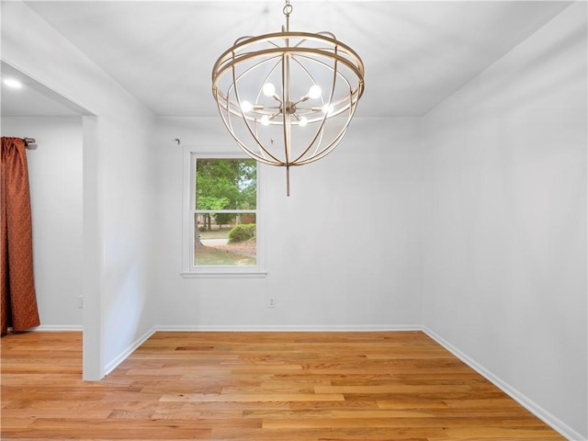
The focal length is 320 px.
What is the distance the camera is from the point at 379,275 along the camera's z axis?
387 centimetres

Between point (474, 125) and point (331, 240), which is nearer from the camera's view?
point (474, 125)

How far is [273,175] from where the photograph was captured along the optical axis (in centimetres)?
384

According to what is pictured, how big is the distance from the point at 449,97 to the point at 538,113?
123 centimetres

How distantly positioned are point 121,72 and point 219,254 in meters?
2.13

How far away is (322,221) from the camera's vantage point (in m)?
3.86

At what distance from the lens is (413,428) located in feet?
6.67

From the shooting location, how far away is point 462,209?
3068mm

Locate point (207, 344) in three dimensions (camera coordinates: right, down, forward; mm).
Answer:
(-913, 1300, 3404)

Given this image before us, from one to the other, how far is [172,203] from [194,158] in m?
0.60

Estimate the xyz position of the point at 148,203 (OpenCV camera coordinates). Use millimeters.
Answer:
(-1625, -190, 3611)

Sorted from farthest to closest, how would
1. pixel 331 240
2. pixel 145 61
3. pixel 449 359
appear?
pixel 331 240, pixel 449 359, pixel 145 61

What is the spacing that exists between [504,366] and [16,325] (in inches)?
193

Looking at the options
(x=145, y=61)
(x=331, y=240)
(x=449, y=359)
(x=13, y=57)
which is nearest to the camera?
(x=13, y=57)

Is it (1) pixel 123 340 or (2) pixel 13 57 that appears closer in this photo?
(2) pixel 13 57

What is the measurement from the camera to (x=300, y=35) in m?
1.12

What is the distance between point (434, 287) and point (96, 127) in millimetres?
3635

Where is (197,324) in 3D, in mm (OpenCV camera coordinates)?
(-1146, 1233, 3826)

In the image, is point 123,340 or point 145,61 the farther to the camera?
point 123,340

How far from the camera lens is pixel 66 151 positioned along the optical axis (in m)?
3.84

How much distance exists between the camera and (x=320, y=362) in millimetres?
2961

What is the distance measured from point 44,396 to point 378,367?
2629 millimetres

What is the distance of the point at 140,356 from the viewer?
308 centimetres
